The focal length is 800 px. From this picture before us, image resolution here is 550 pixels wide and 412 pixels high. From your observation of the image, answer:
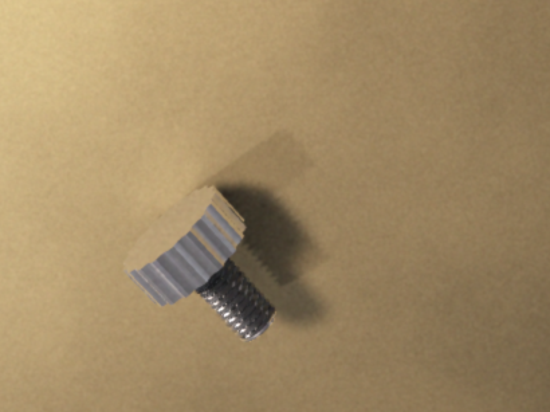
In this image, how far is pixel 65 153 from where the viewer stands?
0.856ft

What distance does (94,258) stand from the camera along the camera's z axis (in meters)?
0.277

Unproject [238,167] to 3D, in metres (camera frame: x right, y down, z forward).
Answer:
(-0.012, -0.013, 0.263)

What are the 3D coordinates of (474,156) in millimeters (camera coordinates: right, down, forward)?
(64, -16, 261)

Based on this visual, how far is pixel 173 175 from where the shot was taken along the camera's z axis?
0.264 metres

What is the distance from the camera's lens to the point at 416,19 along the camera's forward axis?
9.54 inches

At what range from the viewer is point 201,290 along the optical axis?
25.2 cm

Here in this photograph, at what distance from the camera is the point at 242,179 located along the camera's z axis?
26.4cm

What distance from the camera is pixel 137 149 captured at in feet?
0.854

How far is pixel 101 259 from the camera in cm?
27.7

